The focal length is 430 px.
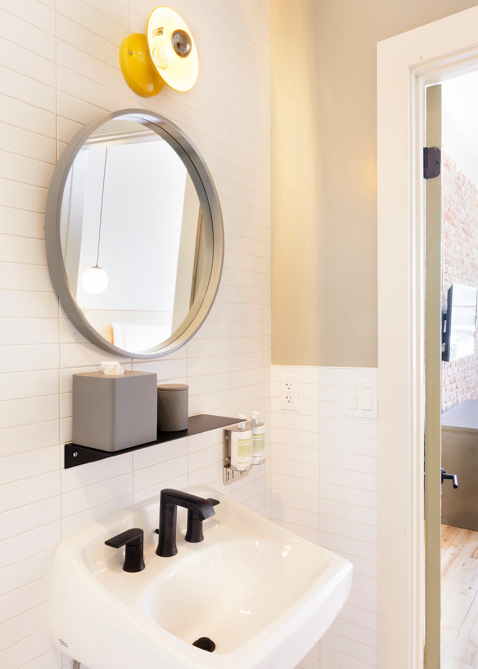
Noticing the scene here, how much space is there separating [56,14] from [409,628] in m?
1.77

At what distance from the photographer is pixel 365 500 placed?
1346 millimetres

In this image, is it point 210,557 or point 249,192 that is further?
point 249,192

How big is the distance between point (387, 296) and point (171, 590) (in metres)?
0.96

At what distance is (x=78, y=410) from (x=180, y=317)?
0.39 m

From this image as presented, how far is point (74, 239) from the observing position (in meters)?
0.88

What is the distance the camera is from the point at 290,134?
1.52m

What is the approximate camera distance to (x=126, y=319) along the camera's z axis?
1006 millimetres

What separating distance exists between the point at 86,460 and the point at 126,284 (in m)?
0.40

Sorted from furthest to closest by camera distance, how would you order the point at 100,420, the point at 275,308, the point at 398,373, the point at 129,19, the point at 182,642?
the point at 275,308
the point at 398,373
the point at 129,19
the point at 100,420
the point at 182,642

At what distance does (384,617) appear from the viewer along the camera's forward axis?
129 centimetres

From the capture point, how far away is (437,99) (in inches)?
51.1

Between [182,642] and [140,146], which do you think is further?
[140,146]

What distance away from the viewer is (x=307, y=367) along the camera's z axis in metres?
1.48

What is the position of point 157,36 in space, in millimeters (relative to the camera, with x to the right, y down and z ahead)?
(-190, -693, 1008)

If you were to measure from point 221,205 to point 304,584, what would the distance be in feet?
3.40

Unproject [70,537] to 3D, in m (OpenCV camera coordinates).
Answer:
(-0.34, 0.42, 0.88)

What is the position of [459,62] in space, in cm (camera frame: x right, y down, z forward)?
(62, -76, 121)

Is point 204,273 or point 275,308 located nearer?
point 204,273

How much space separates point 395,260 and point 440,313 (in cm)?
22

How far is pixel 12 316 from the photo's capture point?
0.80 metres

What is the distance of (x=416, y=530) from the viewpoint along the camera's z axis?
1270 mm

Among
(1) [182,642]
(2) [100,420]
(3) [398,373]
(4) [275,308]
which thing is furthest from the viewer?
(4) [275,308]
